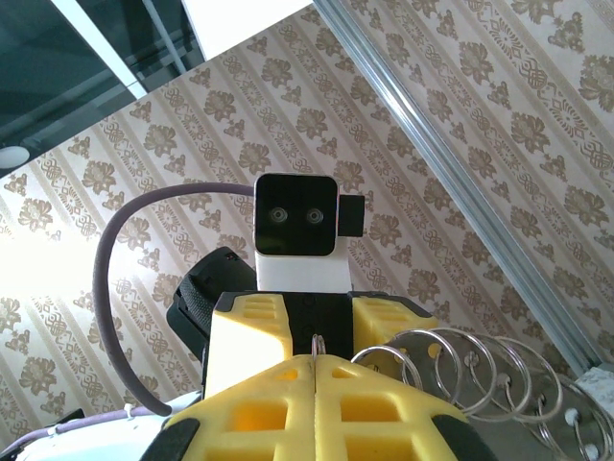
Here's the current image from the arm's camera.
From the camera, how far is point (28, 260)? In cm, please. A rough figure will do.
72
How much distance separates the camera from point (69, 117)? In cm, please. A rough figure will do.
297
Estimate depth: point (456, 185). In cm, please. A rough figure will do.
76
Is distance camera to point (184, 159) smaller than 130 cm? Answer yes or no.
Yes.
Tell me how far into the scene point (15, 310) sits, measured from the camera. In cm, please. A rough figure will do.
71
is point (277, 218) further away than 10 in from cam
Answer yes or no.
No.
